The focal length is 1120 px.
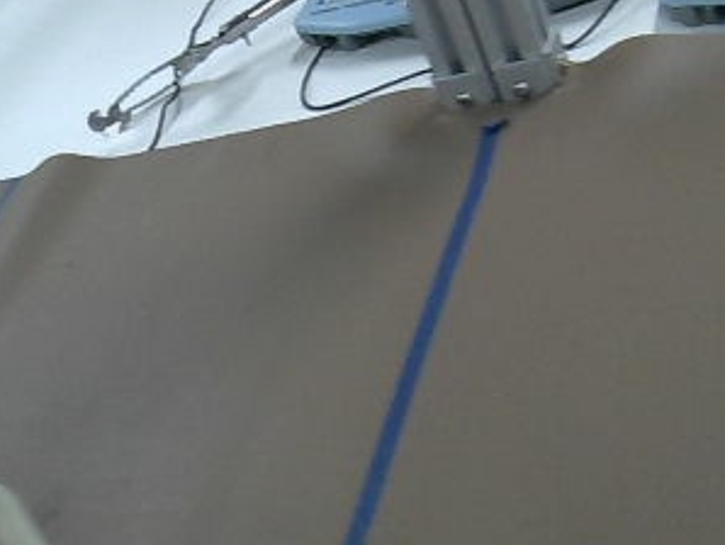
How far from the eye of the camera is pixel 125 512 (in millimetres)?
522

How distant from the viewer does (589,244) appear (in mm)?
538

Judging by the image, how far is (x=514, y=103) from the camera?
641 mm

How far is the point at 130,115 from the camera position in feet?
3.540

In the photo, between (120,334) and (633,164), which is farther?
(120,334)

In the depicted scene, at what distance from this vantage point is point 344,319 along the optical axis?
56.8cm

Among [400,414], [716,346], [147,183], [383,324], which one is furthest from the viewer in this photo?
[147,183]

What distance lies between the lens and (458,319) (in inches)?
21.04

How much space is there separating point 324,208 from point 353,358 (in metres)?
0.135

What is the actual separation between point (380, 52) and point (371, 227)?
400mm

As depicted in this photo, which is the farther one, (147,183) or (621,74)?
(147,183)

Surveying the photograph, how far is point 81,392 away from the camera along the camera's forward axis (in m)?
0.609

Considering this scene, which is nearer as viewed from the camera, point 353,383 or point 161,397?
point 353,383

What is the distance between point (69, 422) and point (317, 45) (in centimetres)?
54.6

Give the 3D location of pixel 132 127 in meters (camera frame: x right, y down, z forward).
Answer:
(-0.220, -0.139, 1.078)

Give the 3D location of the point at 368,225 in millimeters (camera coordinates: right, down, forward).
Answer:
(3, -25, 620)

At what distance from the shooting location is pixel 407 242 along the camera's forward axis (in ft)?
1.947

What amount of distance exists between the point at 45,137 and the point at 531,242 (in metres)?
0.733

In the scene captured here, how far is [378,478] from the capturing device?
47.7 centimetres

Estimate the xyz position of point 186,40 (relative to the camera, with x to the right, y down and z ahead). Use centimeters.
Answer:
(-18.4, -24.1, 118.3)

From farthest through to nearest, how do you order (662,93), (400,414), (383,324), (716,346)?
(662,93) > (383,324) > (400,414) > (716,346)

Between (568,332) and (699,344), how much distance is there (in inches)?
2.20

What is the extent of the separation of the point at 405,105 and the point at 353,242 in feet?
0.393
